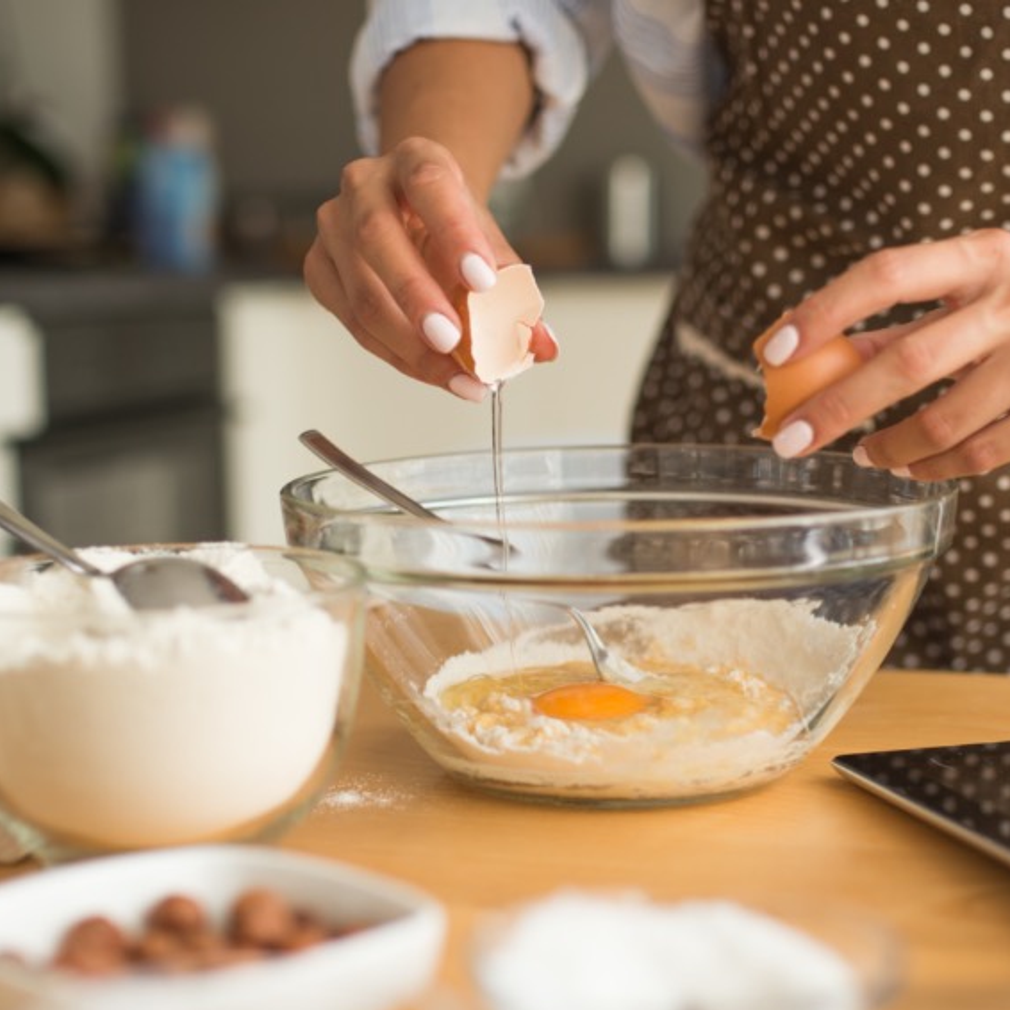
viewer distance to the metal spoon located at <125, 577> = 99.6 centimetres
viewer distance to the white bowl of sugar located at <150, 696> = 94.3 centimetres
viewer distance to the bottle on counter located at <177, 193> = 334.5 centimetres
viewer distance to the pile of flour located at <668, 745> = 105.1 centimetres
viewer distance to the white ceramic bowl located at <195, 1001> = 77.2 centimetres
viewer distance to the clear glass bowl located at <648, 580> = 105.1 centimetres
